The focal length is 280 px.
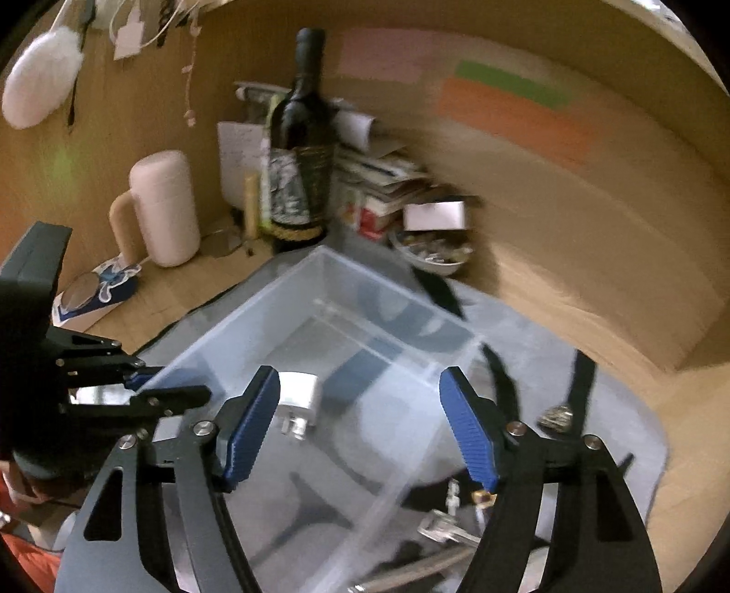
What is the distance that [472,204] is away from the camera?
362mm

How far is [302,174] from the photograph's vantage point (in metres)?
0.268

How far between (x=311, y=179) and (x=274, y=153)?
5.0 centimetres

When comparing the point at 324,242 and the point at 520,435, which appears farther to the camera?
the point at 324,242

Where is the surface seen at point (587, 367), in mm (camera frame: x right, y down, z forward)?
(295, 92, 281)

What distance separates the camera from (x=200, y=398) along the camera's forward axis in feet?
0.528

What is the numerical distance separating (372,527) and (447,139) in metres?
0.433

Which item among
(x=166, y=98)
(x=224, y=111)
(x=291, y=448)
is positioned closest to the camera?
(x=291, y=448)

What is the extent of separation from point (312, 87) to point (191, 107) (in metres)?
0.197

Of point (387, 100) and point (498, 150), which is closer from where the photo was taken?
point (498, 150)

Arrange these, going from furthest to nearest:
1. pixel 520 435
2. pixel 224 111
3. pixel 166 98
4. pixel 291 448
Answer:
pixel 224 111 > pixel 166 98 > pixel 291 448 > pixel 520 435

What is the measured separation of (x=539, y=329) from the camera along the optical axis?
326mm

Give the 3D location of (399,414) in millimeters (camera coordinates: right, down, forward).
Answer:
(30, 102, 231)

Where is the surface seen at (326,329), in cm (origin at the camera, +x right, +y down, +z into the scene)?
(-3.9, 3.3, 28.3)

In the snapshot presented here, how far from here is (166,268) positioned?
1.079 ft

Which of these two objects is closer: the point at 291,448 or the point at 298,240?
the point at 291,448

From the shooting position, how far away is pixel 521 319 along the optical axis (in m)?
0.334

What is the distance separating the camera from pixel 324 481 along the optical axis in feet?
0.588

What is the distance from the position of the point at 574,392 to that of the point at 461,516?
20.7cm

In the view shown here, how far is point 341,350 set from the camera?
0.269 metres

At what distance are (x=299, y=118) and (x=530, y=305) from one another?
39.1 cm

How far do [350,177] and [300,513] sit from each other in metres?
0.338

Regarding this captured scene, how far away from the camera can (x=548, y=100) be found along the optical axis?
0.221m
